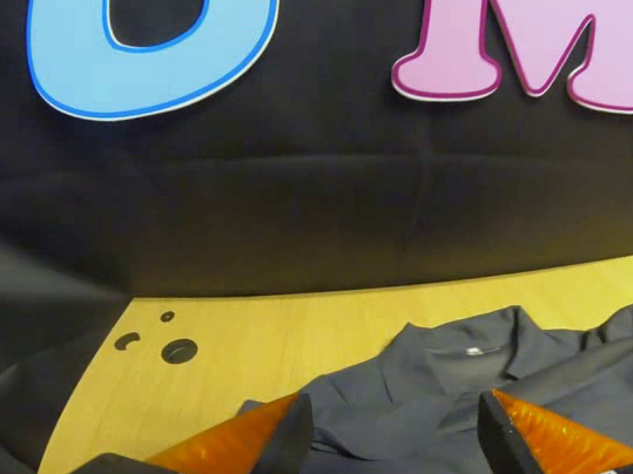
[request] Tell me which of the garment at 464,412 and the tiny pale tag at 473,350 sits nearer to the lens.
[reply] The garment.
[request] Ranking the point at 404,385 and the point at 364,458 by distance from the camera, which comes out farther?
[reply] The point at 404,385.
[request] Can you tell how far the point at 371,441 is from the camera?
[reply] About 12 inches.
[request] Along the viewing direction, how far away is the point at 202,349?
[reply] About 18 inches.
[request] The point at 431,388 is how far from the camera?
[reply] About 14 inches.
